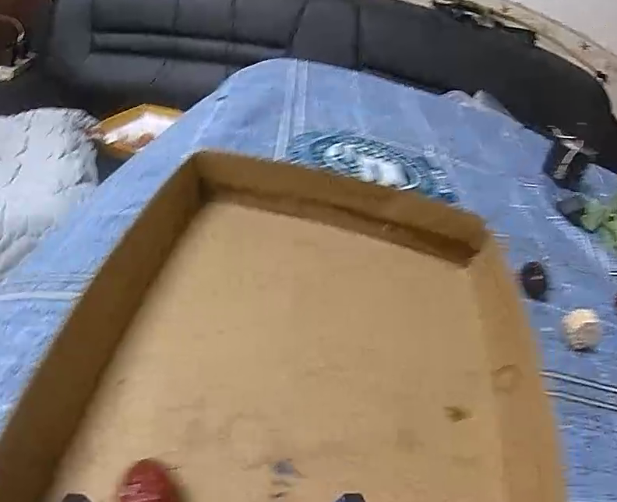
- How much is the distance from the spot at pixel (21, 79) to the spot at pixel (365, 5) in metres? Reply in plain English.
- Approximately 1.02 meters.
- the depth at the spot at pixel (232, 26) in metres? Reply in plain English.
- Close to 1.25 meters.
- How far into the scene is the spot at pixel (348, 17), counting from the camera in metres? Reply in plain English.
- The depth is 1.24 meters.
